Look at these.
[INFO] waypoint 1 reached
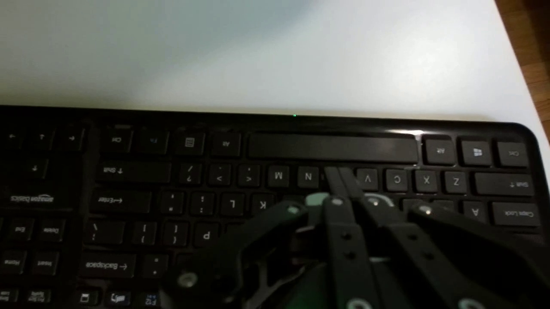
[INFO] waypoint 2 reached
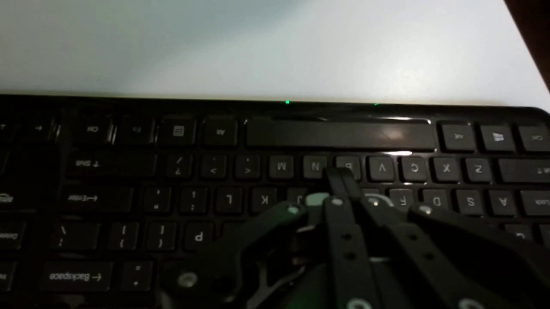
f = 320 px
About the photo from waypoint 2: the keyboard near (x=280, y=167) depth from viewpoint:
18 cm
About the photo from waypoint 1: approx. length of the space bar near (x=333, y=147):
11 cm
